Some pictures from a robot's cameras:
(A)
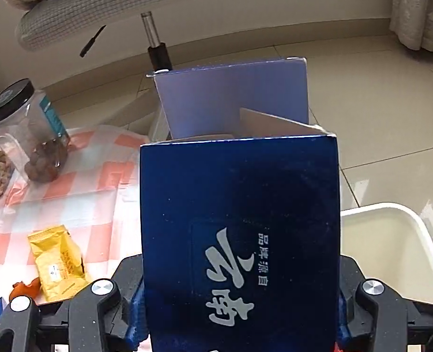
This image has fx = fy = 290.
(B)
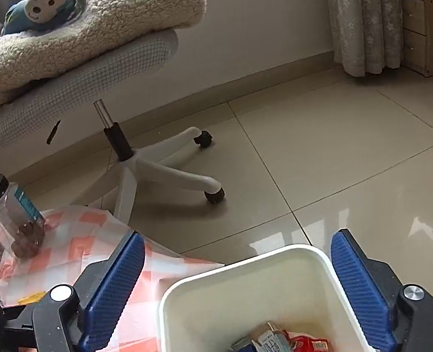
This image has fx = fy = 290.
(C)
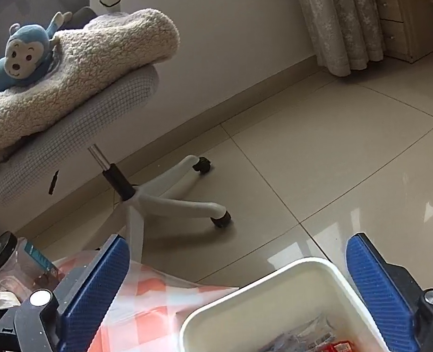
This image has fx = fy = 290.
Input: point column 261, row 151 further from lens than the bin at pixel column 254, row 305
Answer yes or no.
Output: Yes
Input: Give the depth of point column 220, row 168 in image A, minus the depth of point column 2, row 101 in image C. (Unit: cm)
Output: -39.3 cm
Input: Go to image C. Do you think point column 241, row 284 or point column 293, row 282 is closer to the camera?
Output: Point column 293, row 282
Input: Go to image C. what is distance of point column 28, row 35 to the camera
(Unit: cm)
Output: 45.8 cm
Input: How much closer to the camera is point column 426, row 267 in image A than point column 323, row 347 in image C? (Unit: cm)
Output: 14.0 cm
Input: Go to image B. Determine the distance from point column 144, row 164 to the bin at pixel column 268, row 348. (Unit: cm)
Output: 61.7 cm
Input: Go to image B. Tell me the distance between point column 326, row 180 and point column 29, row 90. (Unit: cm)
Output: 78.4 cm
